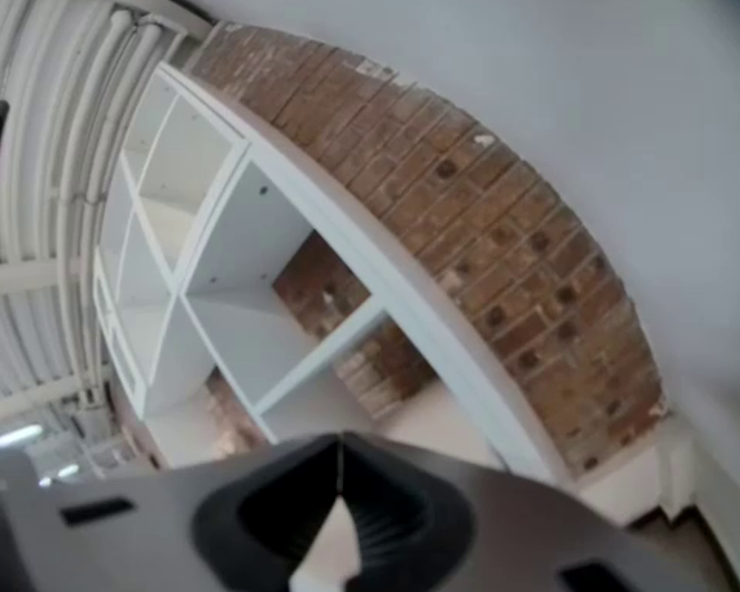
At what distance from the camera does pixel (226, 155) appear in millimetres?
482 mm.
Pixel (291, 347) and pixel (482, 455): which is further from the camera?
Pixel (291, 347).
Between pixel (492, 170) and pixel (345, 254), how far is it in millimetres?
402 mm.
